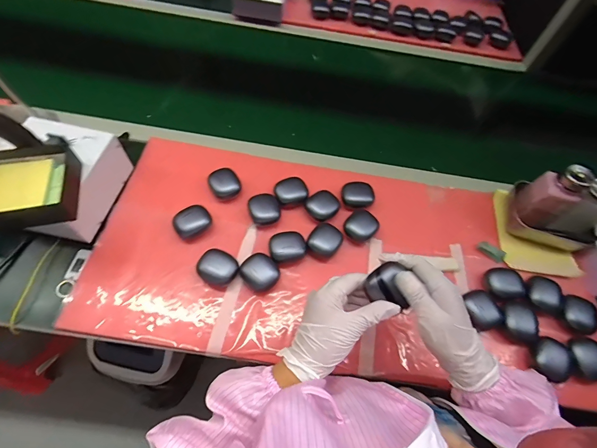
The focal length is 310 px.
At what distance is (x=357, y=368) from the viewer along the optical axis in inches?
17.13

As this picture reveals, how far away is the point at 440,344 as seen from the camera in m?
0.317

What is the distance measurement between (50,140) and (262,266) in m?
0.349

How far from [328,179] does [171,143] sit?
0.299 meters

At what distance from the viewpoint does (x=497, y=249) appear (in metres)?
0.530

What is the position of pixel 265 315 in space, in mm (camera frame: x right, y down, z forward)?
(-48, 131, 454)

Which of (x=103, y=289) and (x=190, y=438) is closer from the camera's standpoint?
(x=190, y=438)

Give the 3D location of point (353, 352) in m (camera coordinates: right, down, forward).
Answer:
(0.077, 0.181, 0.442)

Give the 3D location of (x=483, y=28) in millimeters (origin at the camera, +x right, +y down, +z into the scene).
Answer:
(487, -515, 831)

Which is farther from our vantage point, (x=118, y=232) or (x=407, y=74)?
(x=407, y=74)

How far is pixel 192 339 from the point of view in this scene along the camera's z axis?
1.406 ft

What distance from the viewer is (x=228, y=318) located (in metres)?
0.445

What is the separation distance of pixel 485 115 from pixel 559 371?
74.6cm

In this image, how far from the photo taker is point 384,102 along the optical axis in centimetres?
96.9

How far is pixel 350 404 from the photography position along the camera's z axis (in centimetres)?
28.4

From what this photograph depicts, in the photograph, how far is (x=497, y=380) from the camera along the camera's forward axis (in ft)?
1.046

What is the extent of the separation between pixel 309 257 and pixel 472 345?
24.9 centimetres

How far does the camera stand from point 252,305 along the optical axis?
45.9 centimetres

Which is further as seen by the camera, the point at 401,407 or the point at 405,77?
the point at 405,77

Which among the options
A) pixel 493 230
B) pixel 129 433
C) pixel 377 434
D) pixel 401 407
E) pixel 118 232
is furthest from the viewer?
pixel 129 433

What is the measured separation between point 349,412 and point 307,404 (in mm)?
53

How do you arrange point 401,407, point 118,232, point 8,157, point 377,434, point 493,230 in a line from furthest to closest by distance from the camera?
point 493,230
point 118,232
point 8,157
point 401,407
point 377,434

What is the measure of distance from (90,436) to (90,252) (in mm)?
911
